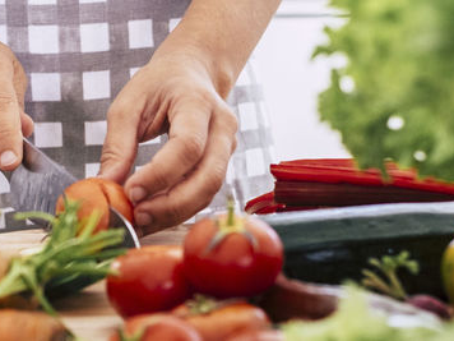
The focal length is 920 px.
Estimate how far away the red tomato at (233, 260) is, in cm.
86.5
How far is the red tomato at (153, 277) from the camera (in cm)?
92.4
